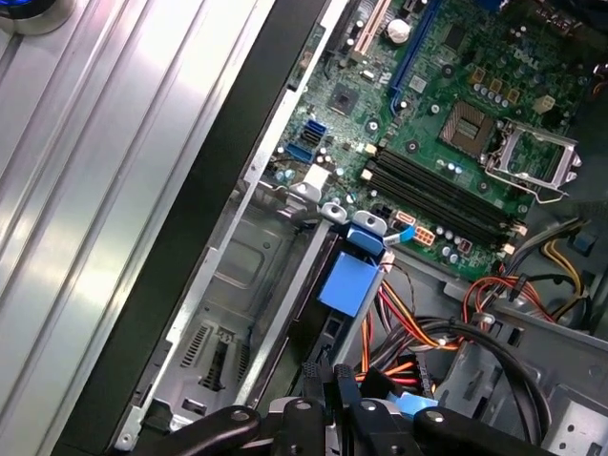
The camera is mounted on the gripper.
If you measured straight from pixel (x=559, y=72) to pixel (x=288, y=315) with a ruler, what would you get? About 34.9 centimetres.
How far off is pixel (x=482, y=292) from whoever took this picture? Estimated at 34.5 centimetres.
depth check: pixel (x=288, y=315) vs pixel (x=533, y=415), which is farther Pixel (x=533, y=415) is the farther one.
